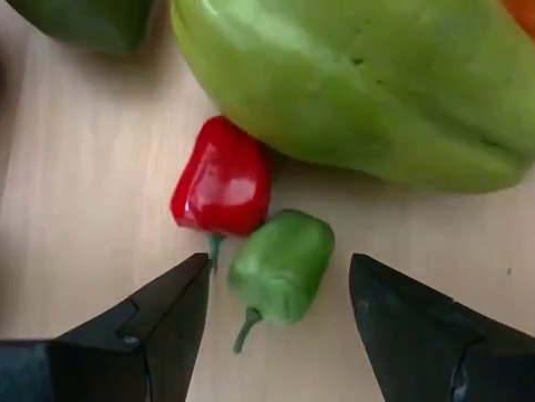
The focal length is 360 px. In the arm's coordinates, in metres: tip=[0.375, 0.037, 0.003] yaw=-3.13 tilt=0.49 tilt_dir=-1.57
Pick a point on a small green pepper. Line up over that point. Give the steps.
Small green pepper: pixel (281, 262)
Going straight down, the gripper lands at: (283, 267)
Error right in the picture ~ -0.002 m
Error up in the picture ~ 0.002 m
Picture right, in the arm's axes = (cos(yaw), sin(yaw)) = (cos(-3.13), sin(-3.13)) = (-1.000, -0.012)
Picture up, in the arm's axes = (-sin(yaw), cos(yaw)) = (0.012, -1.000)
Move = error right * picture right + error up * picture up = -0.002 * (-1.000, -0.012) + 0.002 * (0.012, -1.000) = (0.002, -0.002) m
Target = tip + move = (0.375, 0.037) + (0.002, -0.002) = (0.377, 0.035) m
Distance to move = sqrt(0.002**2 + (-0.002)**2) = 0.003 m
Lined up already (within 0.02 m)? 0.003 < 0.02, so yes
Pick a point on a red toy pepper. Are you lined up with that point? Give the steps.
Red toy pepper: pixel (223, 189)
Going straight down, the gripper lands at: (283, 267)
Error right in the picture ~ -0.018 m
Error up in the picture ~ 0.023 m
Picture right, in the arm's axes = (cos(yaw), sin(yaw)) = (cos(-3.13), sin(-3.13)) = (-1.000, -0.012)
Picture up, in the arm's axes = (-sin(yaw), cos(yaw)) = (0.012, -1.000)
Move = error right * picture right + error up * picture up = -0.018 * (-1.000, -0.012) + 0.023 * (0.012, -1.000) = (0.018, -0.023) m
Target = tip + move = (0.375, 0.037) + (0.018, -0.023) = (0.393, 0.014) m
Distance to move = sqrt(0.018**2 + (-0.023)**2) = 0.029 m
Lined up (within 0.02 m)? 0.029 >= 0.02, so no
